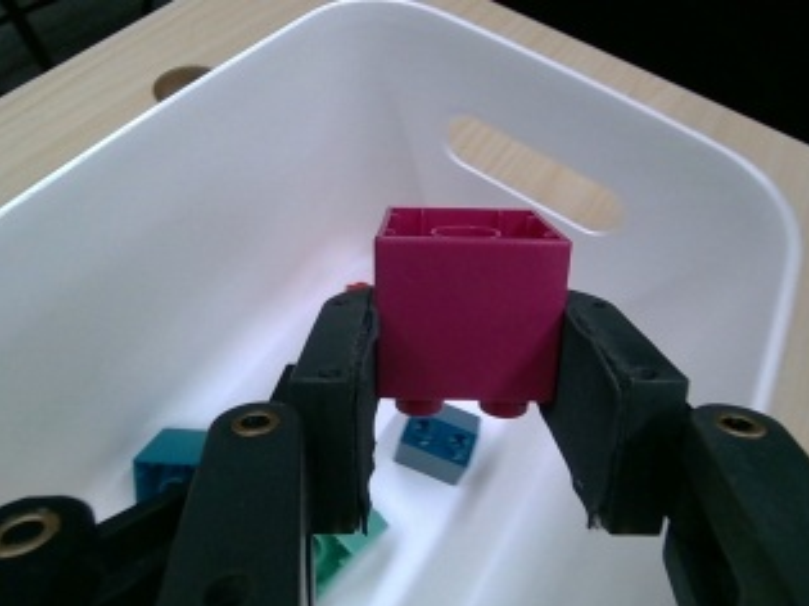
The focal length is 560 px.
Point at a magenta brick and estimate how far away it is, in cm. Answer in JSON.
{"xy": [468, 309], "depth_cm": 8.4}
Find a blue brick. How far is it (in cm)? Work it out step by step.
Location: (435, 445)
Edge pixels: (403, 426), (472, 453)
Span in the image = √((472 - 403)² + (453 - 426)²) = 74 px
Physical span ≈ 3.2 cm
Distance = focal length · physical span / span in the image = 560 · 3.2 / 74 = 24.2 cm
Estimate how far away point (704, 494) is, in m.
0.06
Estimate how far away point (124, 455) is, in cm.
23.5
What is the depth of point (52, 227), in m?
0.15
